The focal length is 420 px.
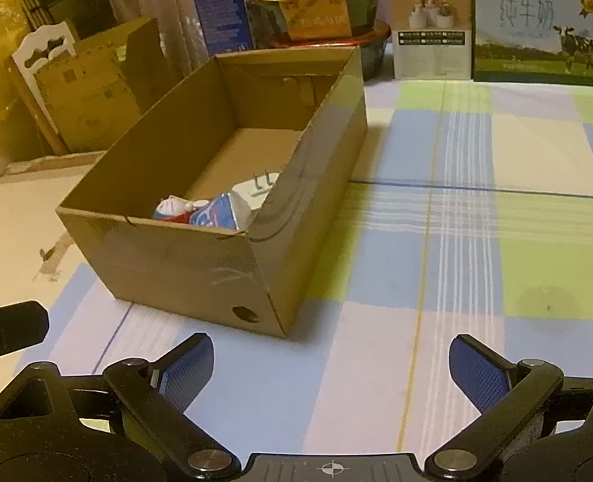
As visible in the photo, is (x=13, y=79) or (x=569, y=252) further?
(x=13, y=79)

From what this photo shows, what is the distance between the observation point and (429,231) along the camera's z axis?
16.38 inches

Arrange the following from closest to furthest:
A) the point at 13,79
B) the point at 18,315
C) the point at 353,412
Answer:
the point at 18,315 → the point at 353,412 → the point at 13,79

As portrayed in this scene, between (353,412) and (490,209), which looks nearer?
(353,412)

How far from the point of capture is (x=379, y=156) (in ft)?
1.70

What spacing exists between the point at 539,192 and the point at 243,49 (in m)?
0.51

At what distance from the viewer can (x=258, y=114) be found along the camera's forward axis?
59.6 centimetres

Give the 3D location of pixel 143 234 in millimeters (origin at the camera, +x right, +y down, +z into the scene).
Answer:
(-119, -5, 309)

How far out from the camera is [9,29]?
3.672ft

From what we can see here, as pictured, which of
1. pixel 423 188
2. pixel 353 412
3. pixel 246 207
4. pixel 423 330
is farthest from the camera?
pixel 423 188

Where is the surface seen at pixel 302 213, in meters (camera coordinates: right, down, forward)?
(0.005, -0.024, 0.356)

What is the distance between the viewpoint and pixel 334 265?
0.41m

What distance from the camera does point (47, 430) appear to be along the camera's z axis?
0.06 m

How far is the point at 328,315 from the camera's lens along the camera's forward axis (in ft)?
1.21

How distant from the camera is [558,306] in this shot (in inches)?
12.55

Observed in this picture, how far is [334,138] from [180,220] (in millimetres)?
175

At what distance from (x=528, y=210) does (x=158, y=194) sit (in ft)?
1.40

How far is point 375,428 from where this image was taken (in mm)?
285

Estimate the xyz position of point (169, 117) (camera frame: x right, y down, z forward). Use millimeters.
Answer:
(-158, -150, 484)

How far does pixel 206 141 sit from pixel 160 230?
0.967 ft

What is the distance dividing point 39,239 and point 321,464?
1223 millimetres

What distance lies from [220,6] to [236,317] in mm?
517

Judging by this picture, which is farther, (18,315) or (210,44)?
(210,44)
